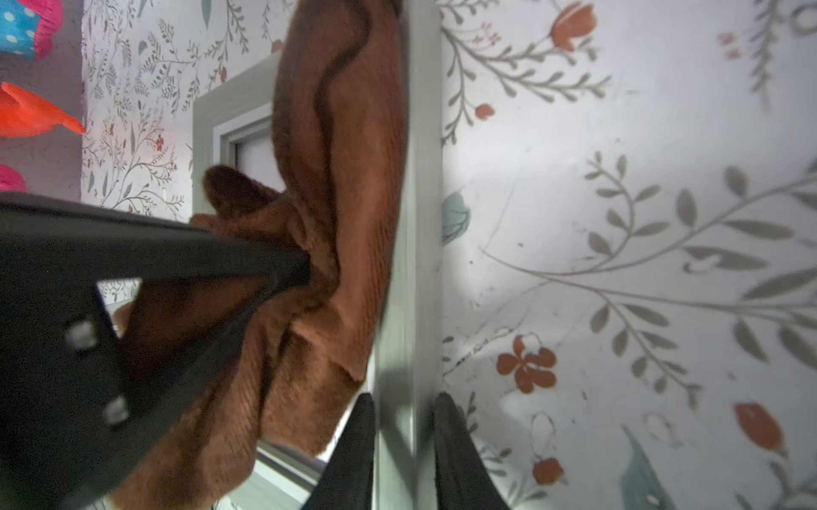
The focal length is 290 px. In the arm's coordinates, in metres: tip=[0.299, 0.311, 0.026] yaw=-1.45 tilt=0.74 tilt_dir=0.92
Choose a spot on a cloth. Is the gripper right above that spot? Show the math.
Cloth: at (279, 399)
Spot straight below the gripper: (405, 413)
Gap right in the picture ≈ -0.039 m
Gap up in the picture ≈ 0.002 m
Picture right, in the arm's axes = (cos(yaw), sin(yaw)) = (cos(-1.45), sin(-1.45)) = (0.121, -0.993)
Picture up, in the arm's axes = (-sin(yaw), cos(yaw)) = (0.993, 0.121)
Move = gap right × picture right + gap up × picture up = -0.039 × (0.121, -0.993) + 0.002 × (0.993, 0.121) = (-0.003, 0.039) m
New position = tip + move = (0.299, 0.311) + (-0.003, 0.039) = (0.296, 0.350) m
Length of the move = √((-0.003)² + 0.039²) = 0.039 m
Lined up (within 0.02 m)? 0.039 ≥ 0.02, so no
